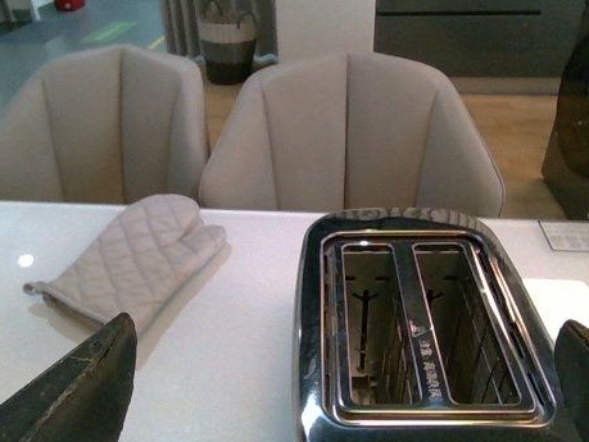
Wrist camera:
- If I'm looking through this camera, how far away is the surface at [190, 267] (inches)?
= 25.1
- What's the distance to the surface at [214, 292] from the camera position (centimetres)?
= 63.7
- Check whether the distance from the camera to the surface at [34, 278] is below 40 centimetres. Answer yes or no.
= no
